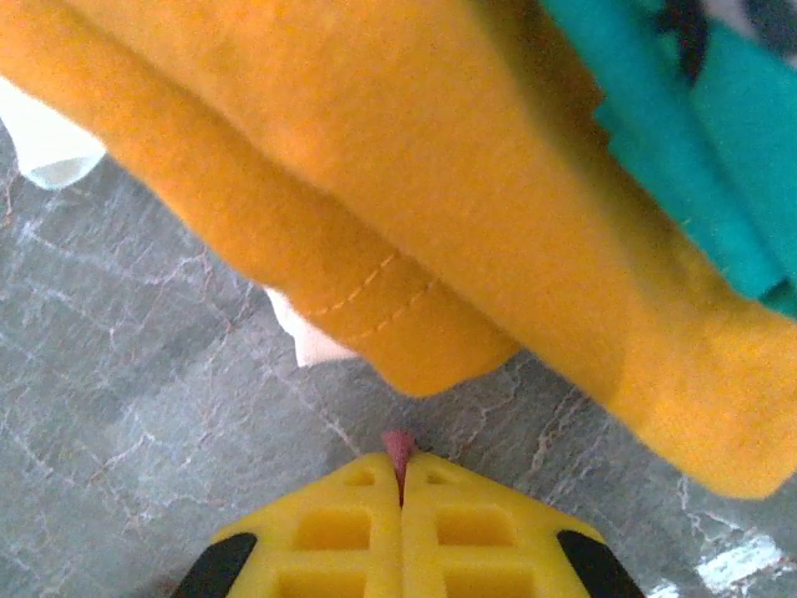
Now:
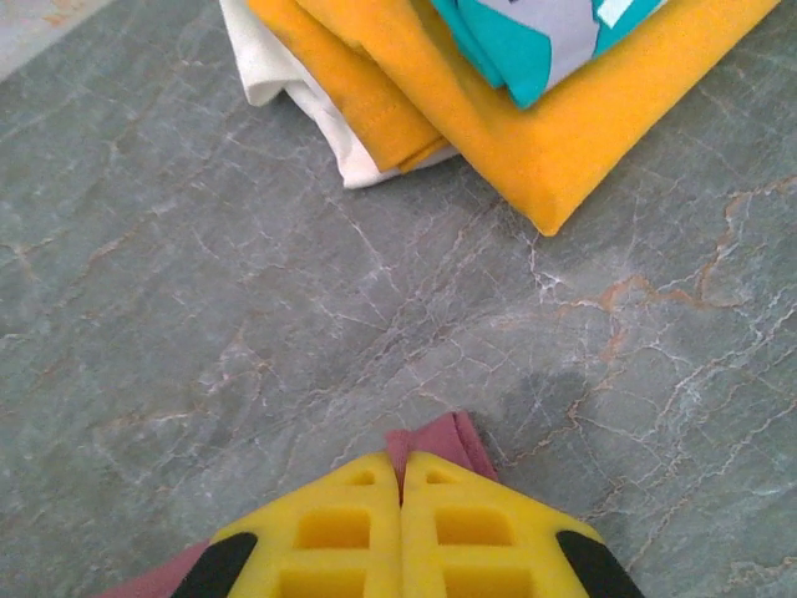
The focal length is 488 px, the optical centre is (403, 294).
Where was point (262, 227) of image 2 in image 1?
[146, 425]
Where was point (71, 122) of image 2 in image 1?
out of view
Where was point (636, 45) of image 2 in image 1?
out of view
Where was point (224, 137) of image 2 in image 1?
[19, 233]
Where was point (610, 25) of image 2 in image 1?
out of view
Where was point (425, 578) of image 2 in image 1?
on the gripper
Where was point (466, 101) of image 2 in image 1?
[644, 314]
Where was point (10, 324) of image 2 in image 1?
out of view
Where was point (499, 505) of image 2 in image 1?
on the gripper
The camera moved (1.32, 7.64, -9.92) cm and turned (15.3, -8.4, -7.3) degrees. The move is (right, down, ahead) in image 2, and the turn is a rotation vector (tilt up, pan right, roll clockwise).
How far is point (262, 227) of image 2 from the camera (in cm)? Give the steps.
Match in image 1: (146, 425)
Lens distortion: small
Corrected for the turn = (146, 425) rotated by (-15.3, 8.4, 7.3) degrees = (188, 532)
Disparity in y = 532 − 227 = 305 px
Pixels from centre = 532 − 294 = 238 px
Depth = (focal length × move down − pixels from centre × move ahead) / disparity = (488 × 7.64 − 238 × (-9.92)) / 305 = (3728.32 − (-2360.96)) / 305 = 6089.28 / 305 = 20.0 cm
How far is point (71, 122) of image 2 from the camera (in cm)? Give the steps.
Match in image 1: out of view, so can't triangulate
Depth by eye ≈ 24.4 cm
